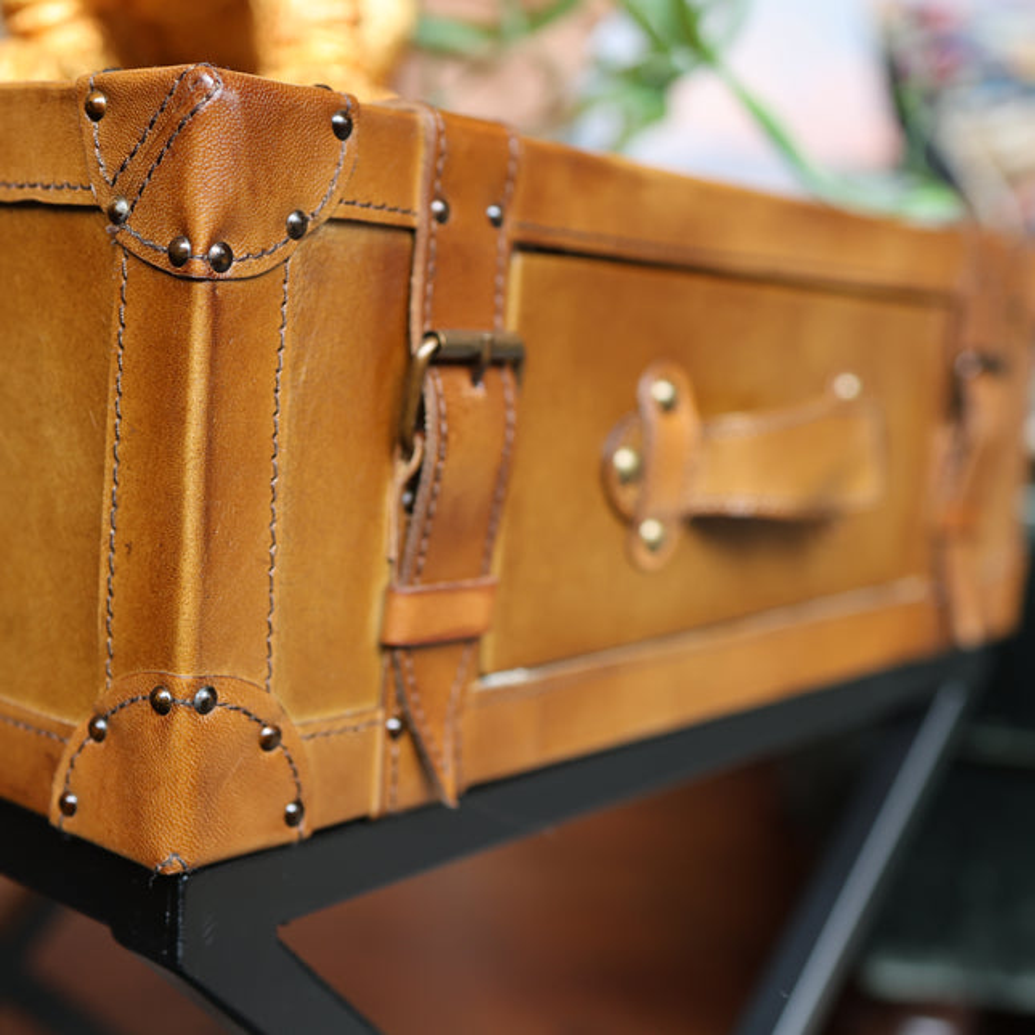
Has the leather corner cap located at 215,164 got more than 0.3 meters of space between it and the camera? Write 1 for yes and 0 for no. 1
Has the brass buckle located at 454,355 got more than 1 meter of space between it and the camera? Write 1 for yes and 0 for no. 0
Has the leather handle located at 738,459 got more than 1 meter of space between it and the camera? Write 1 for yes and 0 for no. 0
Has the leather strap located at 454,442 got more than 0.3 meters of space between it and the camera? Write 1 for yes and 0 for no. 1
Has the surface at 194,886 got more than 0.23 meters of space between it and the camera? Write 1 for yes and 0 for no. 1
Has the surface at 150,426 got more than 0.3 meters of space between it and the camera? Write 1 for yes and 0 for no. 1
